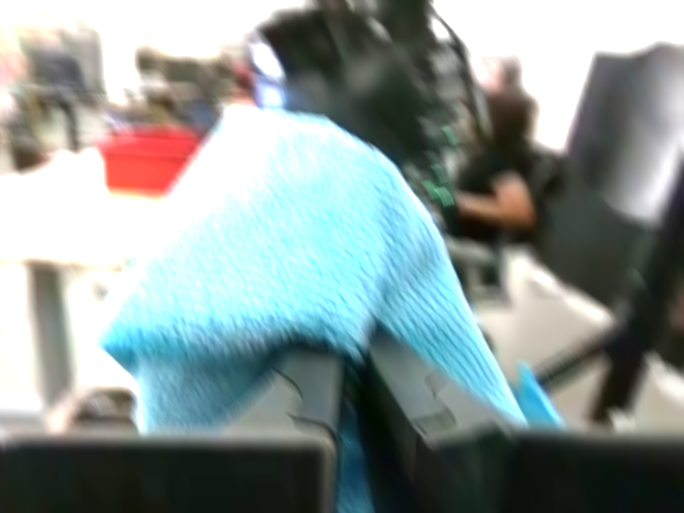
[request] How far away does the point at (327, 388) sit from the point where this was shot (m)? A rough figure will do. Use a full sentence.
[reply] The distance from the camera to the point at (327, 388) is 0.07 m.
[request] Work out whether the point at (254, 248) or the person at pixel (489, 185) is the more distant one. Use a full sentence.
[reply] Of the point at (254, 248) and the person at pixel (489, 185), the more remote from the camera is the person at pixel (489, 185).
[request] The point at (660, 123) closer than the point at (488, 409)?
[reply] No.
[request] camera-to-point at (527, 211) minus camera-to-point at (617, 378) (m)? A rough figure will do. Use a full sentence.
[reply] Relative to the point at (617, 378), the point at (527, 211) is further back by 1.36 m.
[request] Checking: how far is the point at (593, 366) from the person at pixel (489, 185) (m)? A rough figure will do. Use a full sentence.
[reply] A straight line from the point at (593, 366) to the person at pixel (489, 185) would be 1.47 m long.
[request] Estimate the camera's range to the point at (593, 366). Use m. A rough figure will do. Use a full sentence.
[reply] The point at (593, 366) has a depth from the camera of 0.65 m.
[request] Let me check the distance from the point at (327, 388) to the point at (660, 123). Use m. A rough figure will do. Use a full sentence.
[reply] As the crow flies, the point at (327, 388) to the point at (660, 123) is 3.54 m.
